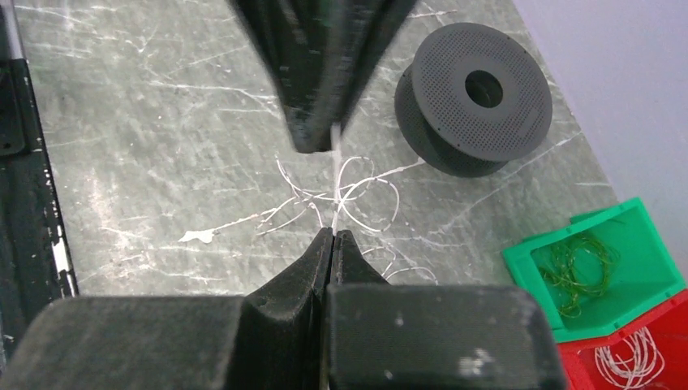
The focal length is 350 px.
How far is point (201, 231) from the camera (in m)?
0.392
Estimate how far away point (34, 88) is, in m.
0.394
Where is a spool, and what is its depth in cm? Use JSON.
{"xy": [462, 114], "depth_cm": 43.1}
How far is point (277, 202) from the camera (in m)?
0.420
